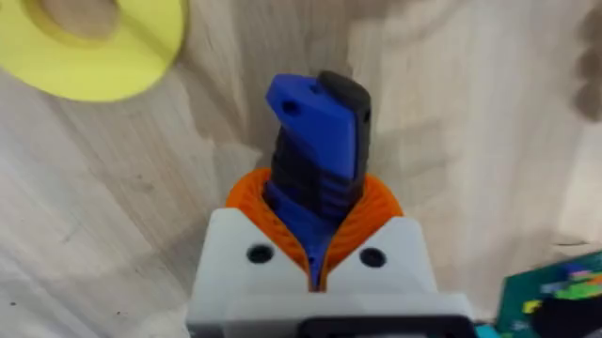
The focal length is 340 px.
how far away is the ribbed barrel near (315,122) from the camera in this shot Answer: about 15.5 cm
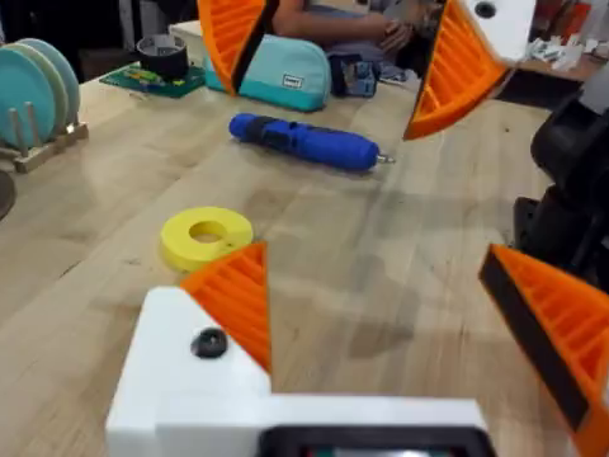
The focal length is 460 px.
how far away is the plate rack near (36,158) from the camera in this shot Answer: about 53.7 cm
